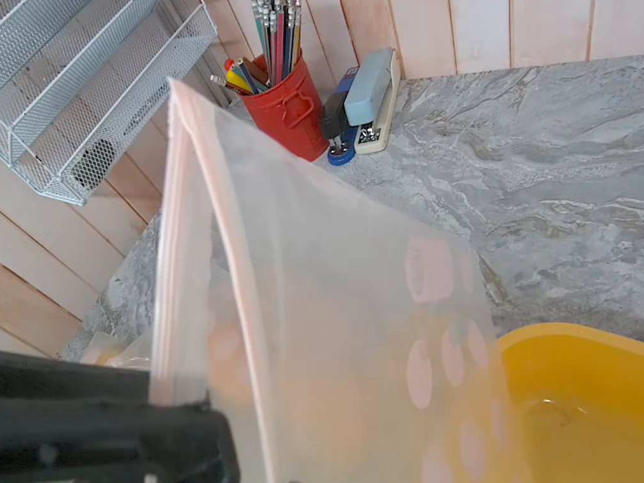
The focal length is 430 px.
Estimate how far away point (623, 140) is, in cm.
40.0
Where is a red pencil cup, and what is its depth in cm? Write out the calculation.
Location: (288, 107)
Edges: (276, 86), (321, 153)
Size in pixels = √((321 - 276)² + (153 - 86)²) = 81 px
Physical size ≈ 10.7 cm
Depth = focal length · physical size / size in pixels = 430 · 10.7 / 81 = 56.8 cm
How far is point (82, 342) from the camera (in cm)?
60.3
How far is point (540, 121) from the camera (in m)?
0.456
